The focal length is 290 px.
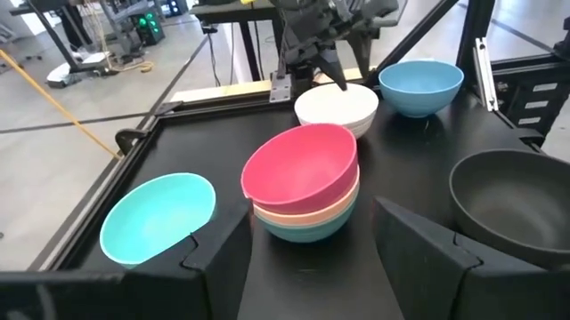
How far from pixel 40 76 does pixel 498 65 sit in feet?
17.394

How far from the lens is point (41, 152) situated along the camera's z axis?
8.237 feet

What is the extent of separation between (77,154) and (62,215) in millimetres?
768

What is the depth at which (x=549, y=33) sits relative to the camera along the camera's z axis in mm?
2569

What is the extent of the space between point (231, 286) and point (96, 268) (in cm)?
44.7

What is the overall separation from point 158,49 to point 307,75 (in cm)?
450.6

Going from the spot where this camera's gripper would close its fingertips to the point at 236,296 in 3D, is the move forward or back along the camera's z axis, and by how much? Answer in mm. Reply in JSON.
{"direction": "back", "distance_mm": 26}

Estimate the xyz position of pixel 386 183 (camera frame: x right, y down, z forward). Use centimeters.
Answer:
(15.7, 3.3, 45.4)

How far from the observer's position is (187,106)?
75.3cm

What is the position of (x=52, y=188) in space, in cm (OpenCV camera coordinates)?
(-171.2, 18.3, 207.6)

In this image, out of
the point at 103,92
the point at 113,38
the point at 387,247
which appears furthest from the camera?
the point at 113,38

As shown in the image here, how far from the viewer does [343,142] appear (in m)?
0.388

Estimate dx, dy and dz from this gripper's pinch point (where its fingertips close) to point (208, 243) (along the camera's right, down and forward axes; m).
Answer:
(-0.029, 0.001, -0.039)

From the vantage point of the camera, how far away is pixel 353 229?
0.400 m

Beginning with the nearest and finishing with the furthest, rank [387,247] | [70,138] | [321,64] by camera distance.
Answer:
[387,247] → [321,64] → [70,138]

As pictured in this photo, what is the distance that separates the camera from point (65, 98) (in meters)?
3.435

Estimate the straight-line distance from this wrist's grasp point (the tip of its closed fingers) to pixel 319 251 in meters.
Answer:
0.292

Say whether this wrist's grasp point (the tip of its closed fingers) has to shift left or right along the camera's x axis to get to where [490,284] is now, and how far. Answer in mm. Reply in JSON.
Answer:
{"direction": "right", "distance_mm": 27}

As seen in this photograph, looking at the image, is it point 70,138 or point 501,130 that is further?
point 70,138

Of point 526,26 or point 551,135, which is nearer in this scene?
point 551,135

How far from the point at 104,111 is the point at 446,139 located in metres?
3.336

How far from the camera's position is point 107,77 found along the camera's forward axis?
378.5 cm

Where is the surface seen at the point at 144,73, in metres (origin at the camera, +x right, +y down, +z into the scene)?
(-1.836, -1.156, 3.690)

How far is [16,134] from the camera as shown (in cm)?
285.4

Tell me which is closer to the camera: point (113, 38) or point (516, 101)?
point (516, 101)

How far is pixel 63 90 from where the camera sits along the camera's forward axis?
12.011ft

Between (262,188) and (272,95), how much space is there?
1.250 ft
